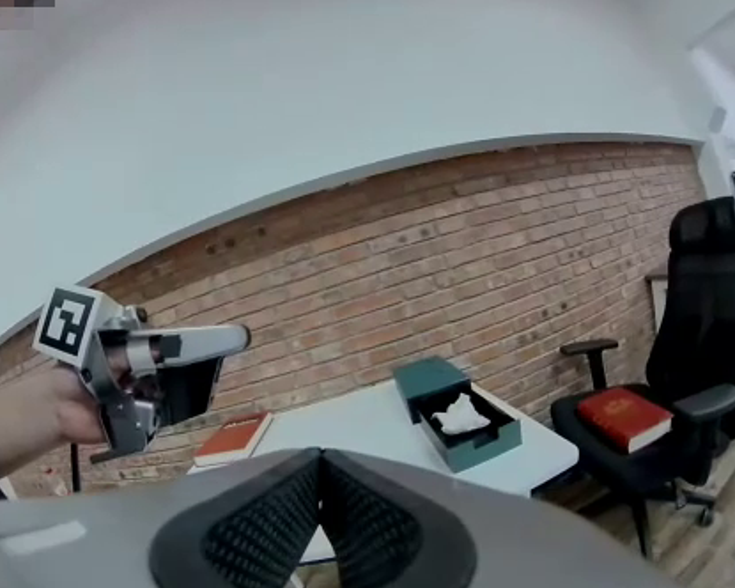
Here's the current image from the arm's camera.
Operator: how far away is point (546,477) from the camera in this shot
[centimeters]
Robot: About 30.5 cm.
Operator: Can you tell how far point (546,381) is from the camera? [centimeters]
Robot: About 97.4 cm.
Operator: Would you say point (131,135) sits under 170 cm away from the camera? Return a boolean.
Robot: True
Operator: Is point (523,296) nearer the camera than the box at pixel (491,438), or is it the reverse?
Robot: The box at pixel (491,438).
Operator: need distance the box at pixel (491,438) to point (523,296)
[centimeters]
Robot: About 72.9 cm.
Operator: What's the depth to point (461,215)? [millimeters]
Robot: About 958 mm.
